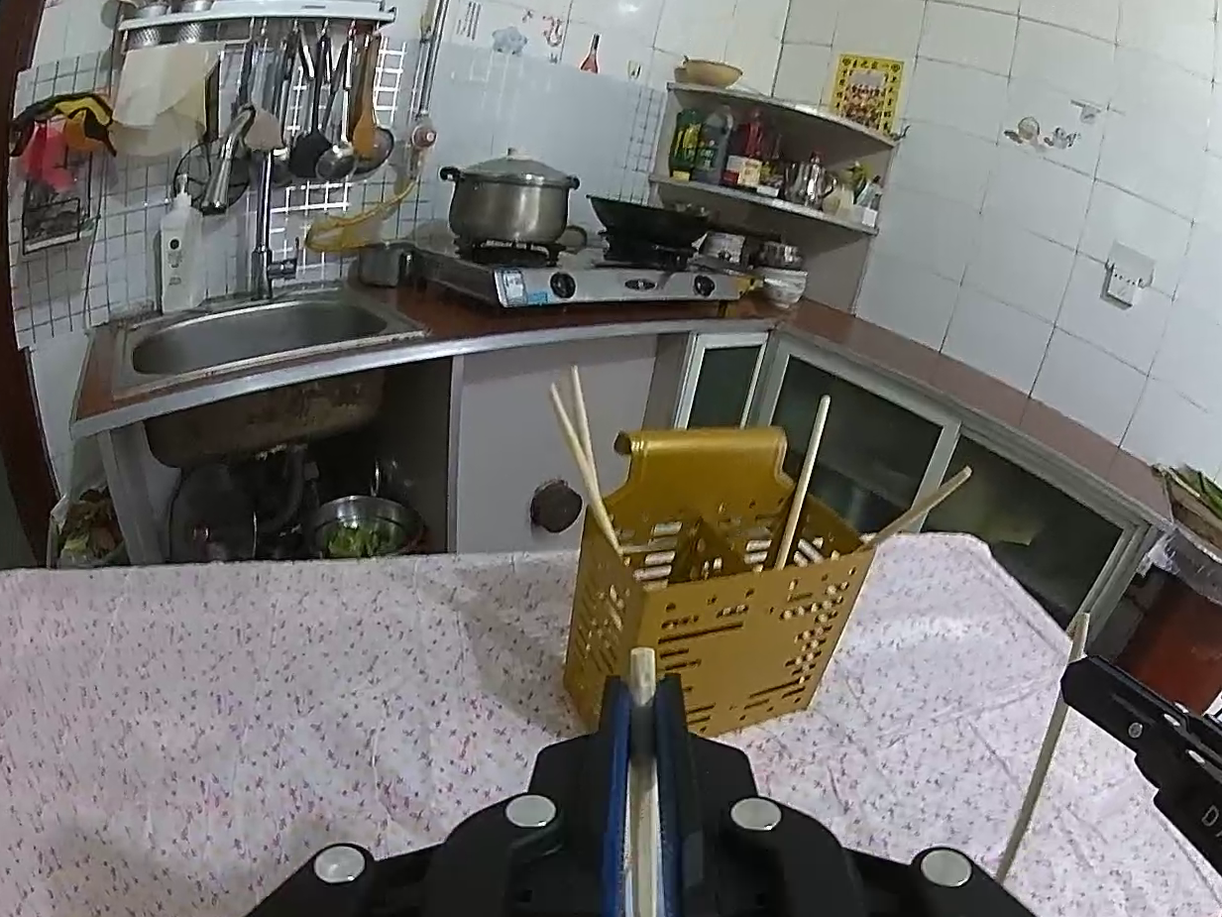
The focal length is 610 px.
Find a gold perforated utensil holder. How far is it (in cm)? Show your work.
Position in the image: (748, 639)
Endpoints: (578, 570), (859, 590)
Span in the image = √((859 − 578)² + (590 − 570)²) = 282 px
Physical span ≈ 16.3 cm
Depth = focal length × physical span / span in the image = 610 × 16.3 / 282 = 35.3 cm
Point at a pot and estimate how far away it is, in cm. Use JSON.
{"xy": [505, 201], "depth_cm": 103.4}
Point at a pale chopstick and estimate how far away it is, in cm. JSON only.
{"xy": [792, 523], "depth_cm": 38.2}
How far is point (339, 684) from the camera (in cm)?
33.8
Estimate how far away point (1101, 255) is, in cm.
125.0
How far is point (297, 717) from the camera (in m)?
0.31
